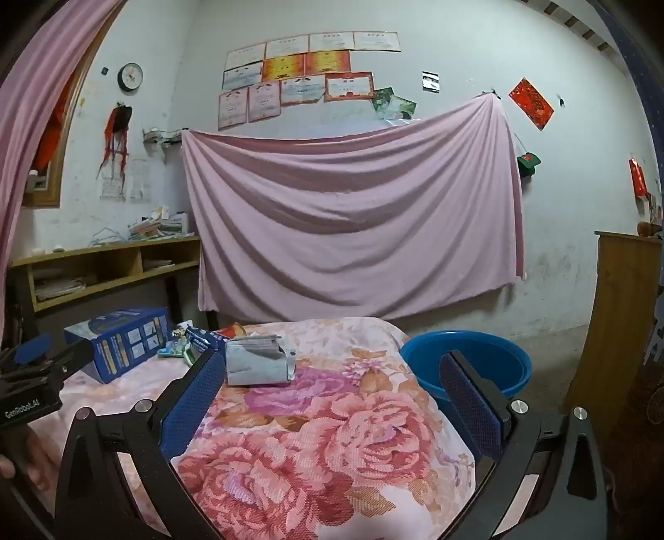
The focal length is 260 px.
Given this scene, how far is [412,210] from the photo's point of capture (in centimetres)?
119.1

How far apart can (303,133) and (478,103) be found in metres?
1.056

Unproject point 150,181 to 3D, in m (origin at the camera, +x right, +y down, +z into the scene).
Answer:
(-1.088, -0.581, 1.202)

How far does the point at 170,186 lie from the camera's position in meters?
1.327

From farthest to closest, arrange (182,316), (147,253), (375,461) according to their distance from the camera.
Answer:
(182,316), (147,253), (375,461)

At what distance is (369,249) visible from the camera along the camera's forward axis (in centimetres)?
123.2

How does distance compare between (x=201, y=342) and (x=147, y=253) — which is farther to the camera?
(x=147, y=253)

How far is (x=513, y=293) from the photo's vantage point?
4.023ft

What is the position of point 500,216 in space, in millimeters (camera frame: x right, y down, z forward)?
(906, -319, 1098)

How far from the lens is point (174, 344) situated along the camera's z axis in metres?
0.379

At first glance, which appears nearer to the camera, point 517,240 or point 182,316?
point 517,240

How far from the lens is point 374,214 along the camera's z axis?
1204 mm

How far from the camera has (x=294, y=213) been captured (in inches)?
48.34

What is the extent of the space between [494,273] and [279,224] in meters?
1.157

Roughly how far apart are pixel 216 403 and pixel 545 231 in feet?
5.783

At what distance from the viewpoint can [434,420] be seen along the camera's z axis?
0.788 ft

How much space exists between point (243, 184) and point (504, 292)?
1.574 m

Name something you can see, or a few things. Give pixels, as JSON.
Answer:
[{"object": "wooden cabinet", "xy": [618, 316]}]
